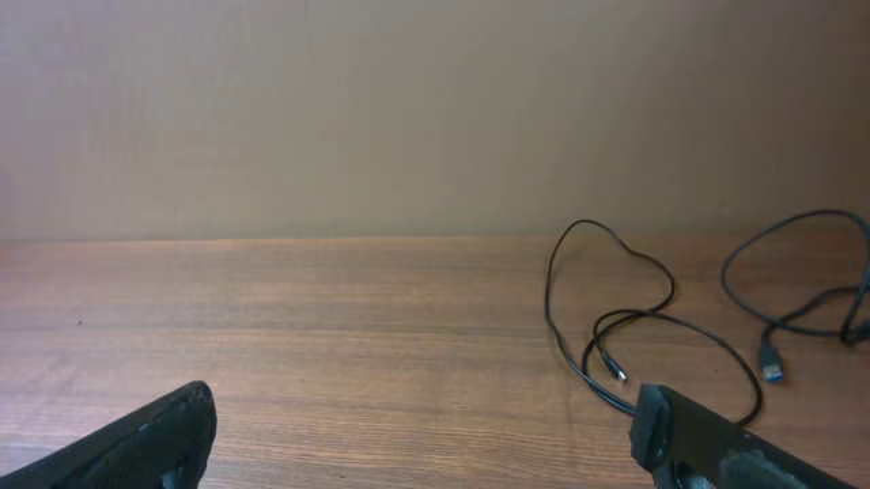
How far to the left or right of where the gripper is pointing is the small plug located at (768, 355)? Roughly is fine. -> 11 in right
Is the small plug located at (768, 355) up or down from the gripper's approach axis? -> down
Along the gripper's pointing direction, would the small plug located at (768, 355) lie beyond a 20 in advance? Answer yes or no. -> no
